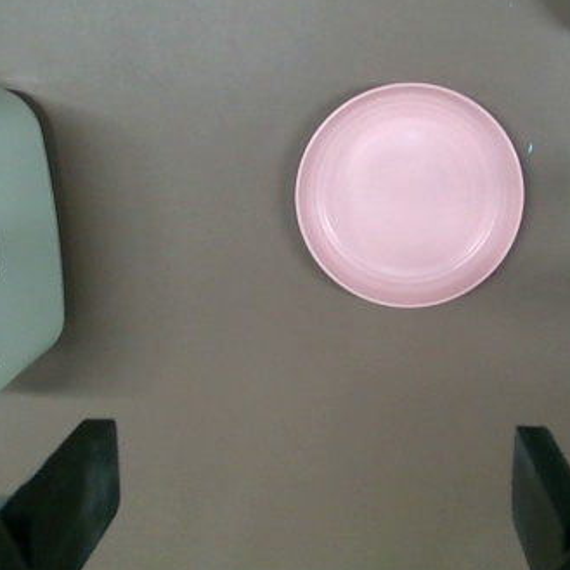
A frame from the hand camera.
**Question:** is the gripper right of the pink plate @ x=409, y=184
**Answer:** No

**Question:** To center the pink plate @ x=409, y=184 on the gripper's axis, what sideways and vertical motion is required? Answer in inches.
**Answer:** Right 2.2 inches, up 1.8 inches

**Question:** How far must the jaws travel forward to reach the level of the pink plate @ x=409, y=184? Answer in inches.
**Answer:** Approximately 17.5 inches

